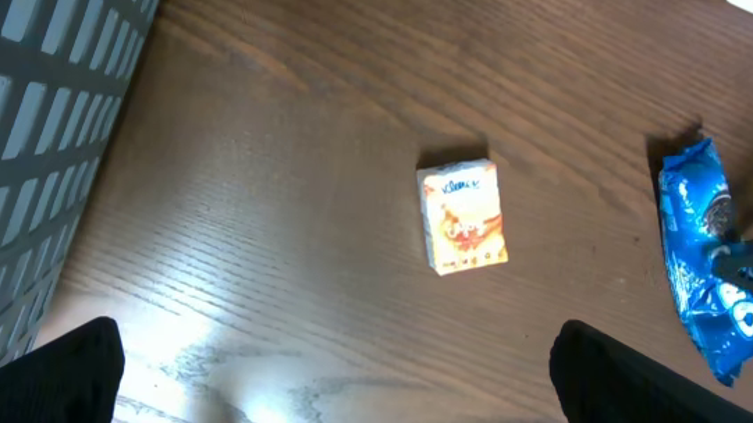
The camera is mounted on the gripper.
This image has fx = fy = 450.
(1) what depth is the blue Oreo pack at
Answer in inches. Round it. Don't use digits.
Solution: Fourteen inches
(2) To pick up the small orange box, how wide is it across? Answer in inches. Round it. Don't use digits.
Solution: Two inches
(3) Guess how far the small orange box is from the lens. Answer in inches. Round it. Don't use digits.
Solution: Twelve inches
